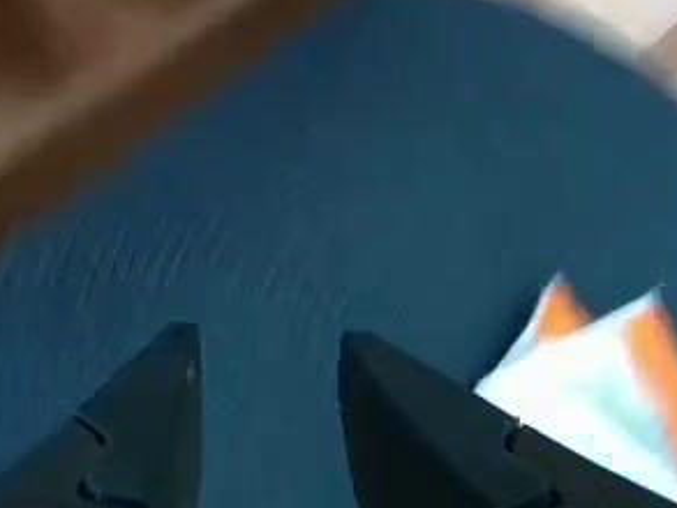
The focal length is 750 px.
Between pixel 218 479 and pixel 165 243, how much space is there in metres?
0.07

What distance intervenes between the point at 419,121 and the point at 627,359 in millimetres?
115

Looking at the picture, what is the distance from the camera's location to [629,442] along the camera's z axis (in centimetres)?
27.6

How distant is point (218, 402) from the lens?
228 mm

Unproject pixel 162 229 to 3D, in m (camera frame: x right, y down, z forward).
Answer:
(-0.058, -0.008, 0.239)

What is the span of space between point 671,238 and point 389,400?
0.928 ft

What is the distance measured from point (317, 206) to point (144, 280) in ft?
0.23

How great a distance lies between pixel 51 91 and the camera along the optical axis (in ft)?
0.77

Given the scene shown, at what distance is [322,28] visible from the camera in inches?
11.76

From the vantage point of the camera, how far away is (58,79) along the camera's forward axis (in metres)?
0.24

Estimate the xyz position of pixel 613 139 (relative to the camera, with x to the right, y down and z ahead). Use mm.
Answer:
(116, -50, 344)

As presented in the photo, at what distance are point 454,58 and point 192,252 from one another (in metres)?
0.15

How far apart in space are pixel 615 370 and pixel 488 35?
14.9 cm

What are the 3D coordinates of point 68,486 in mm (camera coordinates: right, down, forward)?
(-22, 19, 60)

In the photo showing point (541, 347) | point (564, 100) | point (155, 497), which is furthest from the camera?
point (564, 100)

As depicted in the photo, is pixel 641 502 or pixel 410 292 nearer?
pixel 641 502

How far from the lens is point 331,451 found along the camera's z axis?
0.782 ft

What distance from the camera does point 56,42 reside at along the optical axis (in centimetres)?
22.3

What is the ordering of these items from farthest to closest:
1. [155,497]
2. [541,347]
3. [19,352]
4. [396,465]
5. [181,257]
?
[541,347] → [181,257] → [19,352] → [396,465] → [155,497]

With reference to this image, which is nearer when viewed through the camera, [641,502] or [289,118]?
[641,502]

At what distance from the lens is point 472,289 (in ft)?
0.93

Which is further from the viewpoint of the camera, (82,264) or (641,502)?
(82,264)

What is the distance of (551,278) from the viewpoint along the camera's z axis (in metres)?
0.30
